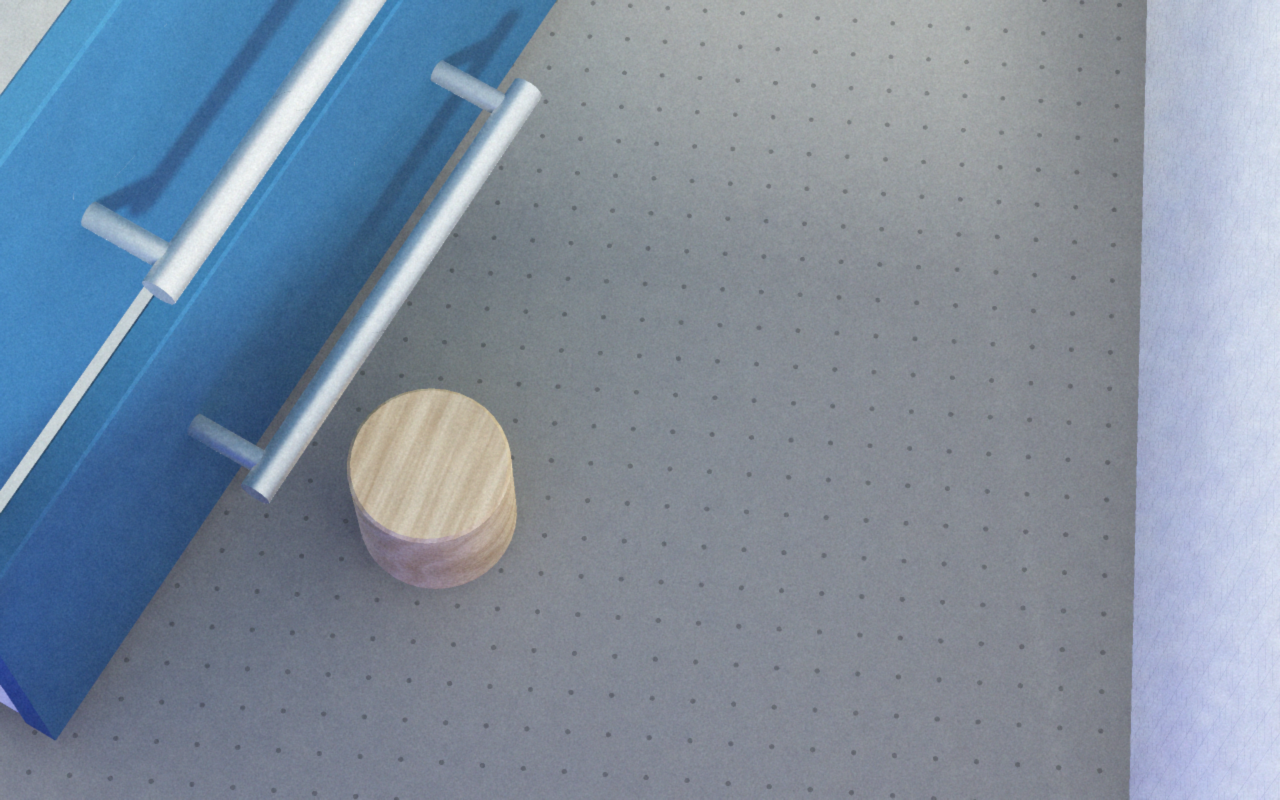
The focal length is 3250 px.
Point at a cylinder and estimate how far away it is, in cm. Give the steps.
Location: (433, 488)
Edge pixels: (410, 391), (458, 585)
Size in the image = √((458 - 410)² + (585 - 391)²) = 200 px
True size ≈ 7.1 cm
Depth = focal length · true size / size in the image = 3250 · 7.1 / 200 = 115.4 cm
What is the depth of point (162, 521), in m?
1.075
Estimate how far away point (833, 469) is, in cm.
113.5
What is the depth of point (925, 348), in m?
1.151
